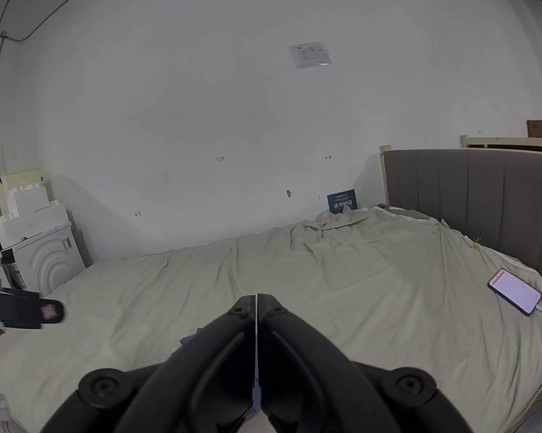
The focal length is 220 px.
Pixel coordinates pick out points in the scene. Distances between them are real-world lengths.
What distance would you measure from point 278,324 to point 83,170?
5.855ft

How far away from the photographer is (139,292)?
2.412 feet

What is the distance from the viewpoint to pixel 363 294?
20.35 inches

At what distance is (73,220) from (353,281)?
193.1cm

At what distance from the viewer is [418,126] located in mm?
1165

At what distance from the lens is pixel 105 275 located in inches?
37.30

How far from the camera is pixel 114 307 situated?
0.630 m

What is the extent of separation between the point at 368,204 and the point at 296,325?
134.3 centimetres

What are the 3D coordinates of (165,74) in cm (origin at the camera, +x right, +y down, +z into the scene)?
(-64.2, -87.6, 104.6)

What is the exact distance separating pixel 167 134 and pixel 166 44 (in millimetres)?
627

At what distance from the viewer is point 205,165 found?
1199mm

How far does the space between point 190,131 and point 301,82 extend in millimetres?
712

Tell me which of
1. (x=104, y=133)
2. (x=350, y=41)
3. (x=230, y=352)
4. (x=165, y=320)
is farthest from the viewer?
(x=104, y=133)

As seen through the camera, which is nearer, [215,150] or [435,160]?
[435,160]

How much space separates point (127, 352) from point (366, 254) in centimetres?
78.9

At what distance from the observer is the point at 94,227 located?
127.2 cm

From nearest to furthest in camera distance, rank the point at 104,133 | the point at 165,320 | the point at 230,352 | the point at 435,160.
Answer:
1. the point at 230,352
2. the point at 165,320
3. the point at 435,160
4. the point at 104,133

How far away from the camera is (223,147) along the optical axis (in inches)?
46.38

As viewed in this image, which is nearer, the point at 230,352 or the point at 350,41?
the point at 230,352

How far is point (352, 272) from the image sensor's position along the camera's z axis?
0.630m

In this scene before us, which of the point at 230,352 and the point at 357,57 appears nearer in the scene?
the point at 230,352

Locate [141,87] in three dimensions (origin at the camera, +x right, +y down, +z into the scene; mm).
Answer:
(-811, -818, 1056)

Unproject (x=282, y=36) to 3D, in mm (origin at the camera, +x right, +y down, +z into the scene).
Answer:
(91, -1079, 1018)
